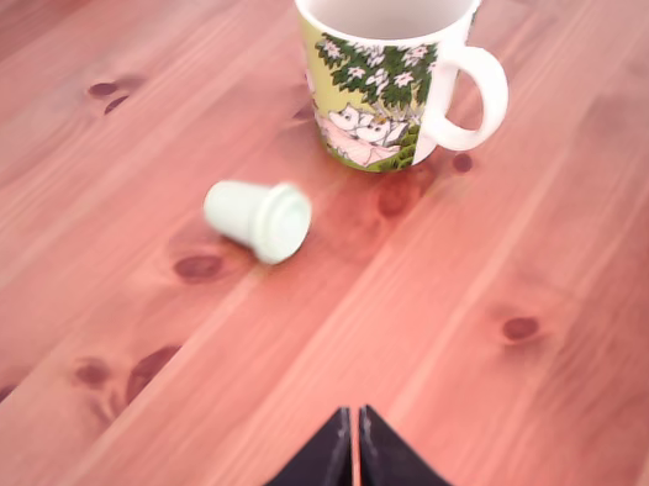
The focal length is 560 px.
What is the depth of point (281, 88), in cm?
33.4
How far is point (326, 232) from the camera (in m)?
0.28
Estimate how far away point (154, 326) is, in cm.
25.4
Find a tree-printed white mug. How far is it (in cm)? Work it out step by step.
Pixel: (385, 58)
Opposite edges: (311, 90), (499, 63)
Span in pixels = √((499 − 311)² + (90 − 63)²) = 190 px
Actual span ≈ 8.7 cm
Depth = focal length × actual span / span in pixels = 560 × 8.7 / 190 = 25.6 cm
